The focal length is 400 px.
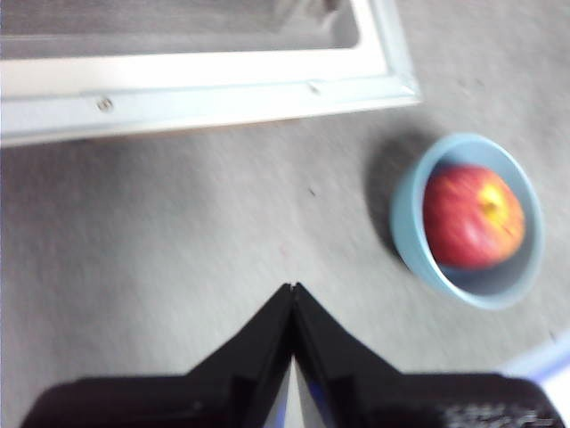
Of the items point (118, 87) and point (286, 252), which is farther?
point (286, 252)

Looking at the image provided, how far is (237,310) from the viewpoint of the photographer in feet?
0.85

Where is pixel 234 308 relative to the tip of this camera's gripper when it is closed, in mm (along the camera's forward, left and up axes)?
(134, 37, -30)

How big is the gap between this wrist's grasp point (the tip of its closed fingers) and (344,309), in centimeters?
17.5

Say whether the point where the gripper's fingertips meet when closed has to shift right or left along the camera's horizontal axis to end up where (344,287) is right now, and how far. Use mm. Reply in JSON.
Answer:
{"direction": "right", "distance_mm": 37}

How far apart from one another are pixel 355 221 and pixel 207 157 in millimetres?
120

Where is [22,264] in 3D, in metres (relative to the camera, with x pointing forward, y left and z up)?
(0.215, 0.142, -0.026)

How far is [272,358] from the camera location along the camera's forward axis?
8.7 centimetres

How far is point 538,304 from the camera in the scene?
1.221 feet

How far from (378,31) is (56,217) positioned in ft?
0.79

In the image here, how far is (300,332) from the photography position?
101mm

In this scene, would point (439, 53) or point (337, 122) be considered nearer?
point (337, 122)

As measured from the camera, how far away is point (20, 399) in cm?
20.5

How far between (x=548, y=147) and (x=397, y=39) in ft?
0.76

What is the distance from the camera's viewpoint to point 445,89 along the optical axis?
14.48 inches

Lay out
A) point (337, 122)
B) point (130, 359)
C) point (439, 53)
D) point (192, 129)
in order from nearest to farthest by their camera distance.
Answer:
1. point (130, 359)
2. point (192, 129)
3. point (337, 122)
4. point (439, 53)

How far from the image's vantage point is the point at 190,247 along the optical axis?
25.2 cm

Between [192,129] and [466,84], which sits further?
[466,84]

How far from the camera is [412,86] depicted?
0.957 ft

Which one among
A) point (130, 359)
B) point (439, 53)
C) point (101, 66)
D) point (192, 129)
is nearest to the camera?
point (101, 66)

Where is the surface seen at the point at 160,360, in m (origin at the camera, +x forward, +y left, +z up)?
(0.235, 0.076, -0.085)

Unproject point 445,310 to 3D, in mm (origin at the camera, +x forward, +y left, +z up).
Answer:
(327, -124, -77)

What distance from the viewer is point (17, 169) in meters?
0.22

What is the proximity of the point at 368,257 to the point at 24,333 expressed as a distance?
0.22 meters

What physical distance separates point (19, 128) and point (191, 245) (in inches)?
4.27

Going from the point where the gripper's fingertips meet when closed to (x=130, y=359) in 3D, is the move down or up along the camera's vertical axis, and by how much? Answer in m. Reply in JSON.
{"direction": "down", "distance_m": 0.052}

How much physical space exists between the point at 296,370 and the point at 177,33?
0.24 metres
